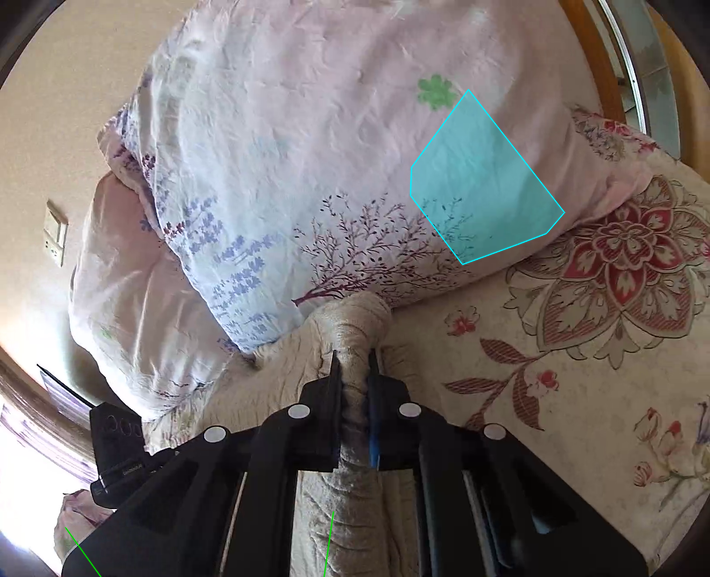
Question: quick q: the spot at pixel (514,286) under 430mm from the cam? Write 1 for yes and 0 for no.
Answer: 1

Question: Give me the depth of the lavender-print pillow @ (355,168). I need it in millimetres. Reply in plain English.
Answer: Seen from the camera, the lavender-print pillow @ (355,168) lies at a depth of 150mm.

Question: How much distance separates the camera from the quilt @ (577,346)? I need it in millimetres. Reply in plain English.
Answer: The quilt @ (577,346) sits 120mm from the camera.

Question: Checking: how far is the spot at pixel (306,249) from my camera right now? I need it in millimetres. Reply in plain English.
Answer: The camera sees the spot at pixel (306,249) at a depth of 186mm.

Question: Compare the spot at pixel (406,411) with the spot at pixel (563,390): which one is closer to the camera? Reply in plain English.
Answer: The spot at pixel (406,411) and the spot at pixel (563,390) differ in depth, and the closer of them is the spot at pixel (406,411).

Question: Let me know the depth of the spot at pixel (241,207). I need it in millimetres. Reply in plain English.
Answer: The camera is separated from the spot at pixel (241,207) by 188mm.

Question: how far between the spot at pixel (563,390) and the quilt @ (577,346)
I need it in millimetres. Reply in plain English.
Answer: The Euclidean distance from the spot at pixel (563,390) to the quilt @ (577,346) measures 28mm.

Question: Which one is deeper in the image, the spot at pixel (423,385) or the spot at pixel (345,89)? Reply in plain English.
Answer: Of the spot at pixel (345,89) and the spot at pixel (423,385), the one sitting further away is the spot at pixel (423,385).

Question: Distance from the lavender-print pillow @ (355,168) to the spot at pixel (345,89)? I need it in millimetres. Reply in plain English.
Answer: Measured in 3D, the distance from the spot at pixel (345,89) to the lavender-print pillow @ (355,168) is 51mm.

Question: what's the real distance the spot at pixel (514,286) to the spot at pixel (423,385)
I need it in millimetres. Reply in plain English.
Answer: Going straight from the spot at pixel (514,286) to the spot at pixel (423,385) covers 96mm.

